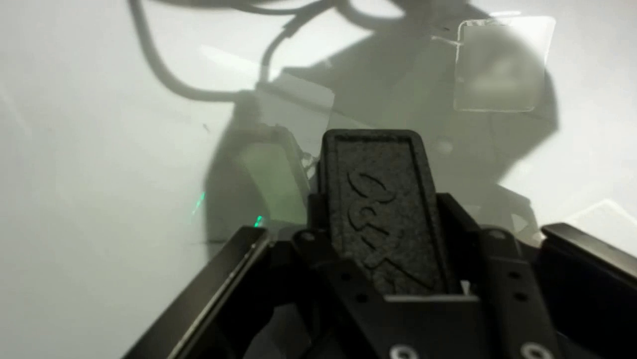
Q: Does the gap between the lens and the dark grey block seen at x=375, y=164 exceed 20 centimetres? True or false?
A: false
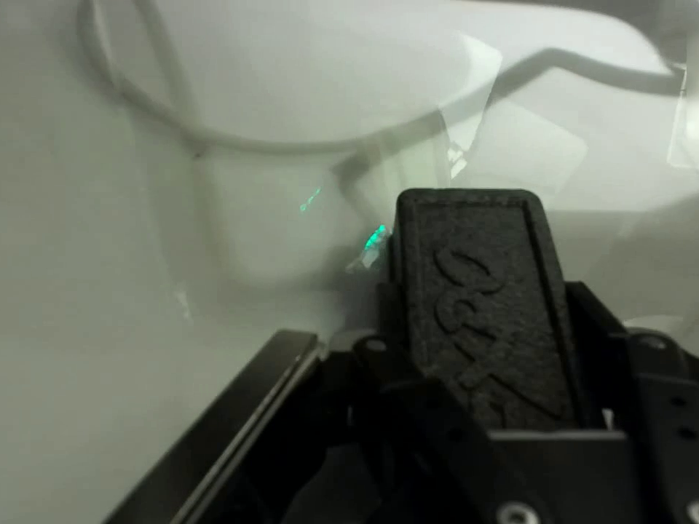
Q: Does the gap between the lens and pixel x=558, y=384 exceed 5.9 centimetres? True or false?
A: true
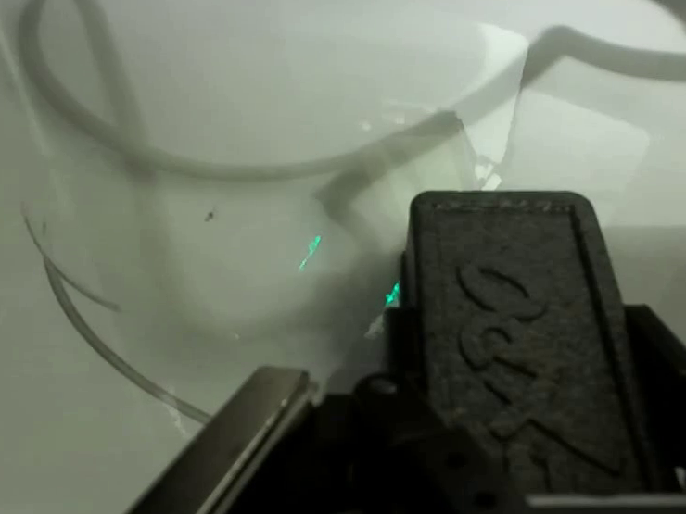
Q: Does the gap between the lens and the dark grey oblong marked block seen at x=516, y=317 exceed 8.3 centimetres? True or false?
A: true
